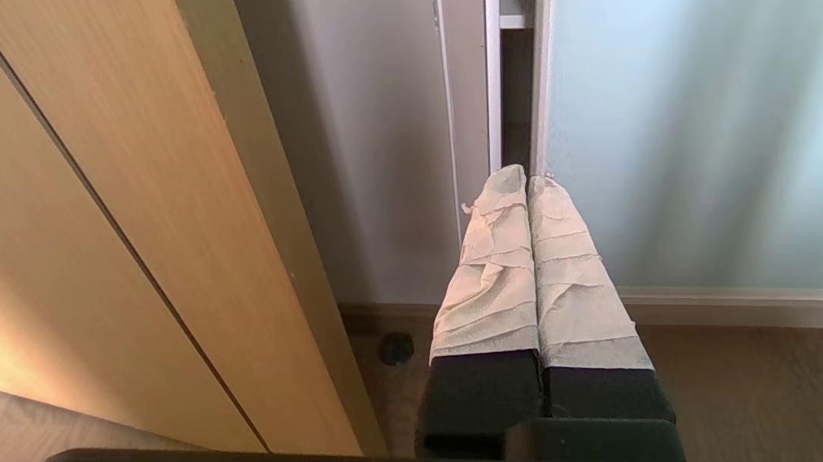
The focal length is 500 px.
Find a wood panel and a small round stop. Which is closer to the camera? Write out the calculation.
Wood panel: at (106, 190), depth: about 38.0 cm
Small round stop: at (396, 347), depth: about 88.8 cm
Comparison: 38.0 < 88.8
Answer: wood panel
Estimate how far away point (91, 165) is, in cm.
36.5
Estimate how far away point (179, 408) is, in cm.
67.3
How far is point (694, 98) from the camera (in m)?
0.628
